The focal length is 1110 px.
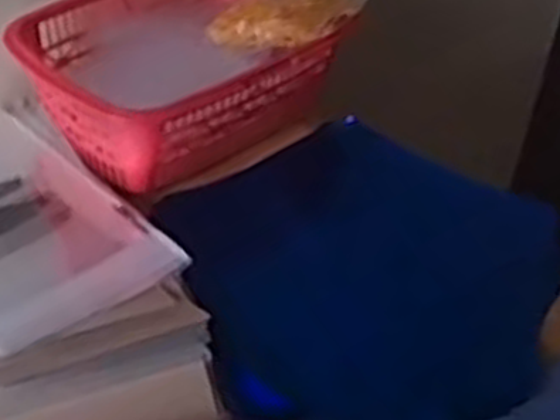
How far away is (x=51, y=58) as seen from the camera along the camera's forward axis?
0.754m

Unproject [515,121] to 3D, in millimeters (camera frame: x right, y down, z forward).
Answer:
(321, -121, 1499)

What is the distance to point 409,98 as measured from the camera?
151.6 centimetres

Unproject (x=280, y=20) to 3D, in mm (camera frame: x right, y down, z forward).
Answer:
(0, -131, 763)

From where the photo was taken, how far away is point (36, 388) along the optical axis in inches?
22.89

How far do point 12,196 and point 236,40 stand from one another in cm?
19.7

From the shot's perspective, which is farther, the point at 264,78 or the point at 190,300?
the point at 264,78

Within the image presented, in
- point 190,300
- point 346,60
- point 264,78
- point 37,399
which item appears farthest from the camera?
point 346,60

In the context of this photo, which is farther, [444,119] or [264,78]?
[444,119]

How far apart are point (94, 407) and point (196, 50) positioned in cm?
30.7

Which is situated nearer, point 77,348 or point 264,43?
point 77,348

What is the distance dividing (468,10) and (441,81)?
0.412 feet

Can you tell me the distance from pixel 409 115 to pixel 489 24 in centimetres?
19.4

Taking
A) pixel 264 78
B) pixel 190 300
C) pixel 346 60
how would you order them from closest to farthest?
1. pixel 190 300
2. pixel 264 78
3. pixel 346 60

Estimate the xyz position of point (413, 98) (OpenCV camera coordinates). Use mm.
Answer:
(184, -153, 1518)

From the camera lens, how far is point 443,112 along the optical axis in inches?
59.85

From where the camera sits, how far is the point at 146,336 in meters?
0.610

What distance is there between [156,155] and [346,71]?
0.863 meters

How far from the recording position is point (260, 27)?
2.527 ft

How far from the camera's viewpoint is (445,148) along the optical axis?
5.088 feet

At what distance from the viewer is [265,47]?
768 mm

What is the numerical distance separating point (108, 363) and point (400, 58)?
960mm

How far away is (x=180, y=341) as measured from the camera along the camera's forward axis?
2.002 ft
